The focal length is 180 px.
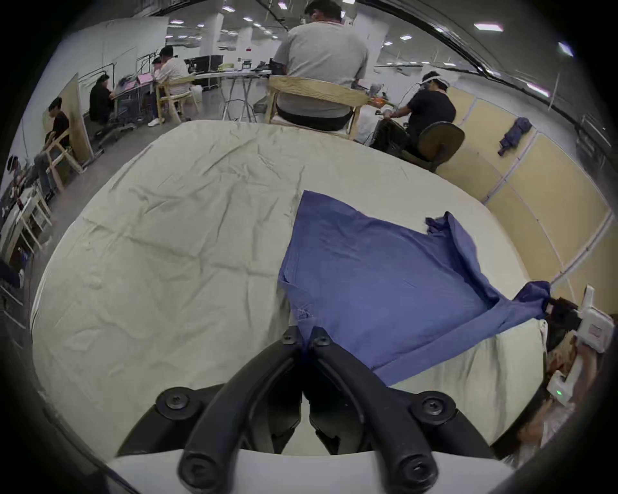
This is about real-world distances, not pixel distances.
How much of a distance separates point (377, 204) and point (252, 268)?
1.160 ft

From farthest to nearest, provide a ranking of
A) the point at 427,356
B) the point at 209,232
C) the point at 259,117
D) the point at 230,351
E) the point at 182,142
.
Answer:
the point at 259,117, the point at 182,142, the point at 209,232, the point at 230,351, the point at 427,356

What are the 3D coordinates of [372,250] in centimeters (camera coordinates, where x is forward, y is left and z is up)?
(27.6, -10.0, -0.4)

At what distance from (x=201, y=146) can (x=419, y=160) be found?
60.28 inches

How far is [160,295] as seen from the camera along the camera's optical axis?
0.706 ft

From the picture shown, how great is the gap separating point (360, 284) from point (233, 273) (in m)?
0.188

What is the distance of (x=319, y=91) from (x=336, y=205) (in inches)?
26.15

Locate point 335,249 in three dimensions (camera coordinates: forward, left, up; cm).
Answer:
(25.9, -3.8, -0.2)

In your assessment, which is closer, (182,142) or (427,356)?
(427,356)

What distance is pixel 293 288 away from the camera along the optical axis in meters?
0.258

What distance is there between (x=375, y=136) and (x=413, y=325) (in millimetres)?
1844

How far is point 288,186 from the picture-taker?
41.6 cm

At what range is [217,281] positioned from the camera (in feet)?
0.832

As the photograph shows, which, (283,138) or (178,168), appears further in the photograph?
(283,138)

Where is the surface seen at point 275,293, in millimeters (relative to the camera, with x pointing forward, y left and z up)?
(265, 50, -67)

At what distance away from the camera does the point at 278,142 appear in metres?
0.560

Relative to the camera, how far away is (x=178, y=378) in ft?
0.525

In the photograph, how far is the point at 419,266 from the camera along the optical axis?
276 millimetres

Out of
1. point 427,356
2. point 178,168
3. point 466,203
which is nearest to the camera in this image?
point 427,356

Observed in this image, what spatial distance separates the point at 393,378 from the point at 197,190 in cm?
48.9

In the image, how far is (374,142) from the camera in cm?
156.5

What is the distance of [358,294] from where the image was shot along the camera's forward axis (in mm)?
212
